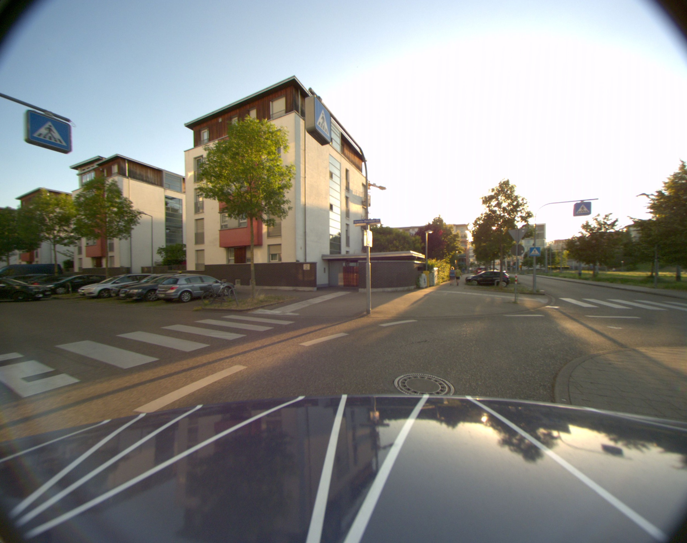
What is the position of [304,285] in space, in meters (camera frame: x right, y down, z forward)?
(-2.73, 0.80, 16.52)

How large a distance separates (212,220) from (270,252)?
6884mm

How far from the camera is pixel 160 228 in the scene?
103 ft

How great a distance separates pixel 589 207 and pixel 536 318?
36.8 feet

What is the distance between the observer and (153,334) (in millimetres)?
6875

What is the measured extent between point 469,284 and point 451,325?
52.3 feet

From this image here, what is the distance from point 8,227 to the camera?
27917mm

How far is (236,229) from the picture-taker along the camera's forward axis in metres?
18.6

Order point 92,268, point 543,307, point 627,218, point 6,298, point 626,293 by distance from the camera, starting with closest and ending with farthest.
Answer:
1. point 543,307
2. point 6,298
3. point 626,293
4. point 627,218
5. point 92,268

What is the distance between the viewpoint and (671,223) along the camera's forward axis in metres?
16.6

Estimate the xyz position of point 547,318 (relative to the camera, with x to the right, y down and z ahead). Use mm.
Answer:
(7939, 1716, 9430)

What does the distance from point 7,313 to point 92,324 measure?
6.96 metres

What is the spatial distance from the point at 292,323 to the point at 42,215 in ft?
93.1

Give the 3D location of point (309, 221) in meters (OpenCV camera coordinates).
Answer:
(-2.65, -4.01, 18.30)

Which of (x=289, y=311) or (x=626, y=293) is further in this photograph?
(x=626, y=293)

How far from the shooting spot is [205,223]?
68.9 ft

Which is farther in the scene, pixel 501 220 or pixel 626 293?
pixel 626 293

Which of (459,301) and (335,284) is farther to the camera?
(335,284)

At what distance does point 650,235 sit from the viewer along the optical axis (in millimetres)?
18269

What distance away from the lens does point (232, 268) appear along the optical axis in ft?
64.4

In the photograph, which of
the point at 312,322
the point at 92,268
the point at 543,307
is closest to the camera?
the point at 312,322

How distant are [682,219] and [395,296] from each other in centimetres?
2294

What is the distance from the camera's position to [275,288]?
17.7 m
